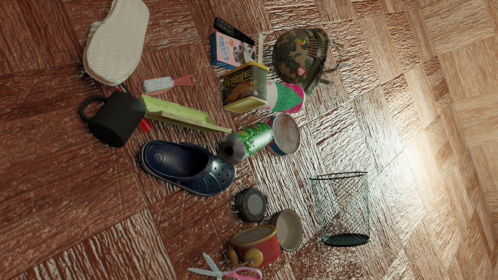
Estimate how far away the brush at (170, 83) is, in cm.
86.5
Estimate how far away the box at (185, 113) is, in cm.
82.3
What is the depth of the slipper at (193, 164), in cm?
82.2
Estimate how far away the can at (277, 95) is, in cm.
105.5
